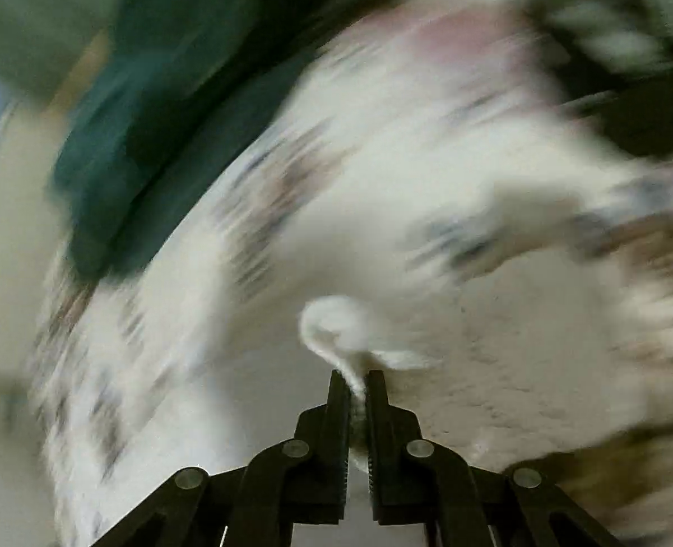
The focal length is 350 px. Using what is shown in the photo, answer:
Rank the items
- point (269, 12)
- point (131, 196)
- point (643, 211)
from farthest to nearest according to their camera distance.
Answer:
point (131, 196) → point (269, 12) → point (643, 211)

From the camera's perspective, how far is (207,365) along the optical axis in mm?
407

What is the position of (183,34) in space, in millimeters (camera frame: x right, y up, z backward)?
(-235, 359, -388)

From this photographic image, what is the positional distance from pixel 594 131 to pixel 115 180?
0.686 metres

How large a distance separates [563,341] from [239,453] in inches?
13.03

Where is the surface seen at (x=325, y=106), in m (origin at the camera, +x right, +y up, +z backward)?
(-0.017, 0.232, -0.440)

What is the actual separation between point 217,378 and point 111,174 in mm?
407

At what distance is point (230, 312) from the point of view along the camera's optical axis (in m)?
0.412

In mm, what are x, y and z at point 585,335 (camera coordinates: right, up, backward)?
(158, -38, -175)

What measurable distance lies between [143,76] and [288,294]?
464 millimetres

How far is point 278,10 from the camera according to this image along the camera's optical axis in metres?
0.381

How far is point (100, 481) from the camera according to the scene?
0.521 metres

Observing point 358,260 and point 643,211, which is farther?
point 358,260

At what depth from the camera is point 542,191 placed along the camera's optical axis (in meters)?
0.257

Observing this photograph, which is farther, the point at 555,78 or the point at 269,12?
the point at 269,12

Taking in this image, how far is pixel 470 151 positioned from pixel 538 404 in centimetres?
24.5

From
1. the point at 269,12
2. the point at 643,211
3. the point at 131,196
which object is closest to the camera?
the point at 643,211

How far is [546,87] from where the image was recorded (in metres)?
0.280

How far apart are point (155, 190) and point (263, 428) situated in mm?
429

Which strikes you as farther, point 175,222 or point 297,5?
point 175,222

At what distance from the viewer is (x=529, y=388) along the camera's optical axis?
0.183m

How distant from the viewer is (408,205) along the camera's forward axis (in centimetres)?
32.6

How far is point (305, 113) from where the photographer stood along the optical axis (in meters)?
0.459
